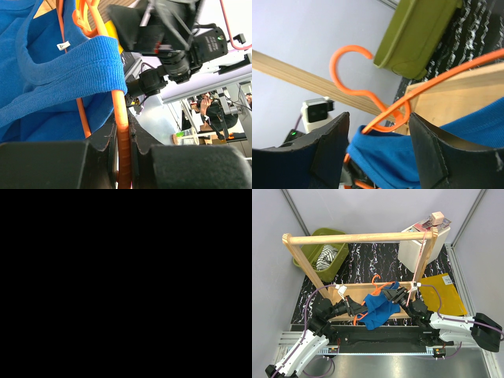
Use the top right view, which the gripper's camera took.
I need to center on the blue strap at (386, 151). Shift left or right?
Right.
